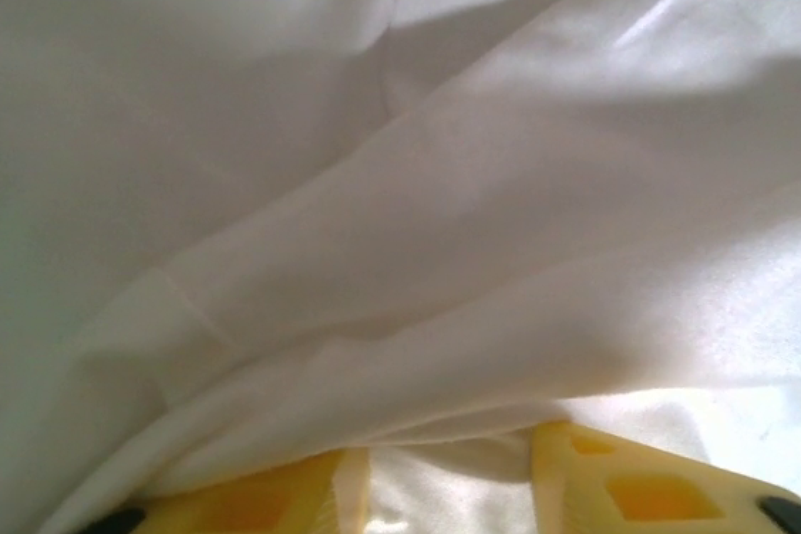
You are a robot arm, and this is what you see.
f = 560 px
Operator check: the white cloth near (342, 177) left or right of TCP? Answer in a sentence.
To center on the white cloth near (342, 177), the arm must translate left.

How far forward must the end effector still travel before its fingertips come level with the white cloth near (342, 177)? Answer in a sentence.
Ignoring sideways offset, the white cloth near (342, 177) is ahead of the fingertips along the gripper's pointing direction by 19 mm.

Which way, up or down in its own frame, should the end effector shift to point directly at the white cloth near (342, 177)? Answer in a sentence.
In gripper coordinates, pointing straight at the white cloth near (342, 177) requires the gripper to move up.

